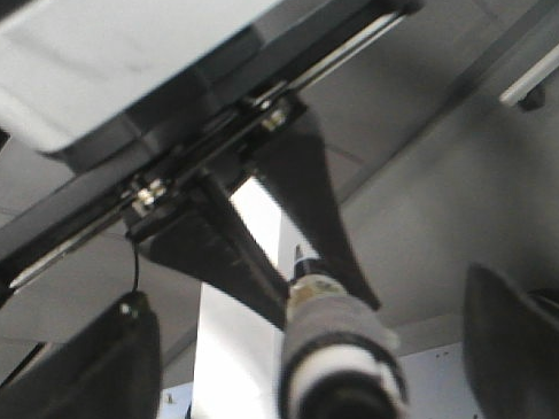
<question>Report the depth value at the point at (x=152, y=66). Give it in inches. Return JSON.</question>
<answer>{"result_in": 3.6}</answer>
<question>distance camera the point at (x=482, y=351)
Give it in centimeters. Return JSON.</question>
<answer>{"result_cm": 10.6}</answer>
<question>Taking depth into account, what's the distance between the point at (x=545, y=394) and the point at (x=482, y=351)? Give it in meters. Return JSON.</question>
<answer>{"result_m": 0.024}</answer>
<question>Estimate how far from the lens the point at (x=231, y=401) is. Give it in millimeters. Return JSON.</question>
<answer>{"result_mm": 503}</answer>
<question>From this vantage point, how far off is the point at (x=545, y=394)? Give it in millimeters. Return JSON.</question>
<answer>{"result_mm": 83}</answer>
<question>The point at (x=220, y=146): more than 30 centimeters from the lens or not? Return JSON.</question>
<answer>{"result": false}</answer>
